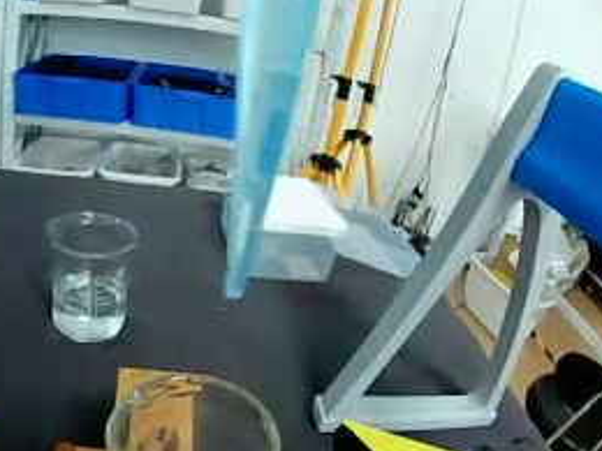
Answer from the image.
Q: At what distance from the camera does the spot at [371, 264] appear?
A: Around 52.2 centimeters.
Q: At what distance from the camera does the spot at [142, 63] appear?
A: Around 195.5 centimeters.
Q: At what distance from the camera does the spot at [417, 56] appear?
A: Around 238.7 centimeters.
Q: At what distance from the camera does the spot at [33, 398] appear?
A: Around 27.1 centimeters.
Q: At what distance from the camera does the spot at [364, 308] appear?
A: Around 48.8 centimeters.
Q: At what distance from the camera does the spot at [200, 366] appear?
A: Around 35.1 centimeters.
